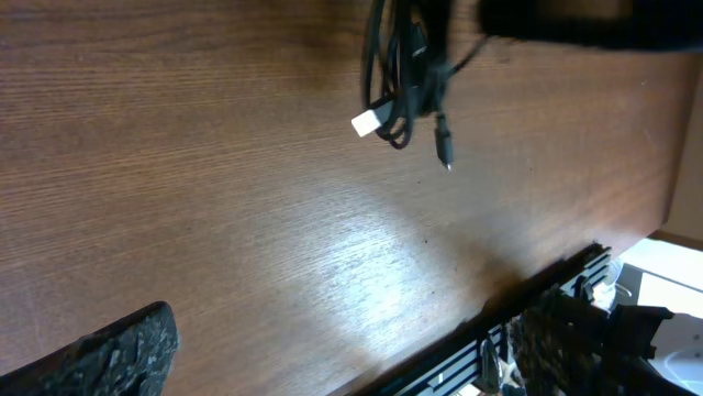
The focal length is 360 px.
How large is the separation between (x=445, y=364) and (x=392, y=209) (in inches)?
7.73

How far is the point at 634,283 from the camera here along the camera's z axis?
2203 mm

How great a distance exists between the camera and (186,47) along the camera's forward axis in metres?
0.205

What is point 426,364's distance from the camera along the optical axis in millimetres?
384

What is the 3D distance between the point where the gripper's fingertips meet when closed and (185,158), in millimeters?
169

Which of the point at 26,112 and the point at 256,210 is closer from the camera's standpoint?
the point at 26,112

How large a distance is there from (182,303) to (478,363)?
352 mm

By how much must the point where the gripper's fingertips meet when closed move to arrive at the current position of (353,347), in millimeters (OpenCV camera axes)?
(2, 105, 237)

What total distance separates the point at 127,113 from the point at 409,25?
171 millimetres

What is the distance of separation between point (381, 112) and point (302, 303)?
0.163 metres

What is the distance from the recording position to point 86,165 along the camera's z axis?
7.49 inches

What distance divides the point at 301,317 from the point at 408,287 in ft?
0.385

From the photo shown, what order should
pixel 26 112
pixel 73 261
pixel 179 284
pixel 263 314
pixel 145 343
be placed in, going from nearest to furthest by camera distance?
pixel 145 343 → pixel 26 112 → pixel 73 261 → pixel 179 284 → pixel 263 314

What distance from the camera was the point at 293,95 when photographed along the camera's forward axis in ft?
0.812

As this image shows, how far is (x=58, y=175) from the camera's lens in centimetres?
18.5

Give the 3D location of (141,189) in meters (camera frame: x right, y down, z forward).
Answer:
(-0.124, -0.005, 0.208)

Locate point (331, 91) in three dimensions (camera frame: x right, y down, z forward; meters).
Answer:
(-0.016, -0.078, 0.263)

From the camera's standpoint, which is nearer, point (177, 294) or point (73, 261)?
point (73, 261)

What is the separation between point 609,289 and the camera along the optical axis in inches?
24.38

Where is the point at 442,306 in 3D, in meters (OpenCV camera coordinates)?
(0.100, 0.120, 0.395)

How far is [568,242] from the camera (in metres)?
0.541

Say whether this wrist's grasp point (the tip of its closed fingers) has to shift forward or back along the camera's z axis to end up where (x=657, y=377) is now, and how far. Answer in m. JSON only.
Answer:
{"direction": "back", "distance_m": 0.033}

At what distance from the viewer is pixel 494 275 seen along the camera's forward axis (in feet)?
1.454

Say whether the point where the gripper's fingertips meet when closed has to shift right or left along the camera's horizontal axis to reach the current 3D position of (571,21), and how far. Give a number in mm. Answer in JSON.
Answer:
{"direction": "right", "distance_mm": 91}

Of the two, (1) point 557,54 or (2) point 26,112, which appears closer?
(2) point 26,112

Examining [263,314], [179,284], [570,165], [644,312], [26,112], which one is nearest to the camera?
[26,112]

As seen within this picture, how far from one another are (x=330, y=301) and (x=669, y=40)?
266 mm
